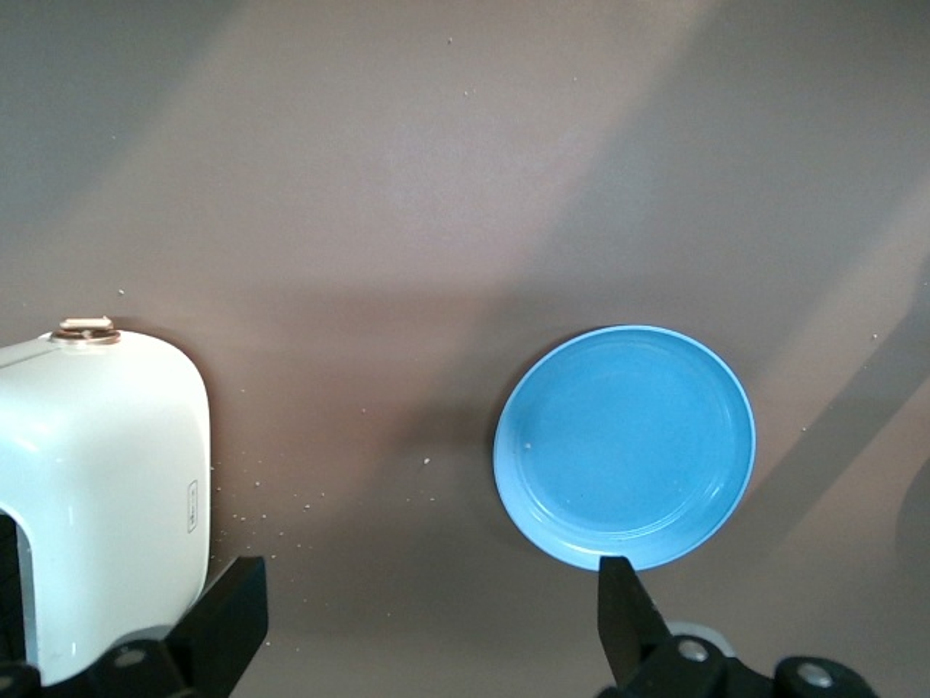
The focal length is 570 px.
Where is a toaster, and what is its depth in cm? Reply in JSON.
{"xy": [105, 418], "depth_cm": 30.3}
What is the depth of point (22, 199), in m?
0.395
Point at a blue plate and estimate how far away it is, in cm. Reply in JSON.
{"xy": [625, 442], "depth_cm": 44.5}
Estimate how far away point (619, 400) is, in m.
0.437
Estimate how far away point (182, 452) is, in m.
0.379
